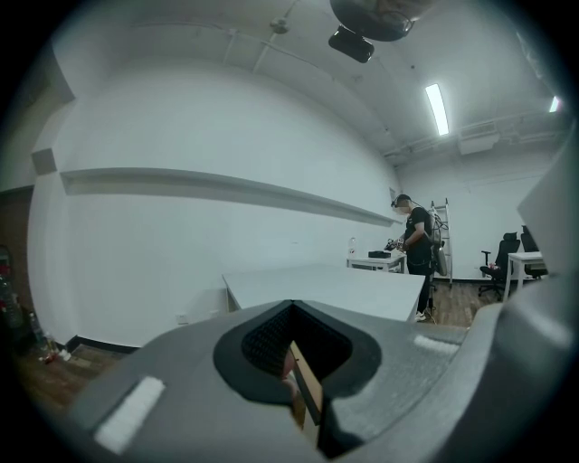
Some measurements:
Need to know the nearer one: pixel (x=367, y=182) or pixel (x=204, y=314).
Pixel (x=204, y=314)
how far is it pixel (x=204, y=314) to pixel (x=298, y=227)
3.8 feet
Tell me how far into the scene pixel (x=369, y=155) sits, measured from the camera.
7.1 feet
What depth does the camera see pixel (x=296, y=205) at?
4.6 feet
Along the viewing direction, how far away is pixel (x=298, y=227)?
4.6 feet
